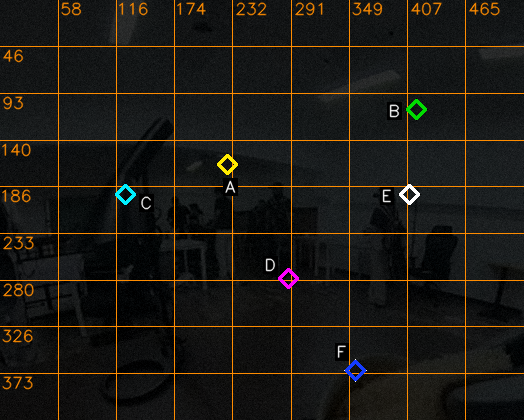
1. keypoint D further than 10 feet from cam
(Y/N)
Y.
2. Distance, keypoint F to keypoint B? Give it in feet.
Approx. 15.1 feet.
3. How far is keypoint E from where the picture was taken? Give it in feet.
Approx. 12.1 feet.
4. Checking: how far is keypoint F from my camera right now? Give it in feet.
Approx. 0.4 feet.
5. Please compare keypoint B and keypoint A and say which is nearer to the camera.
Keypoint B.
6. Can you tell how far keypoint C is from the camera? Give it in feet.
Approx. 1.5 feet.
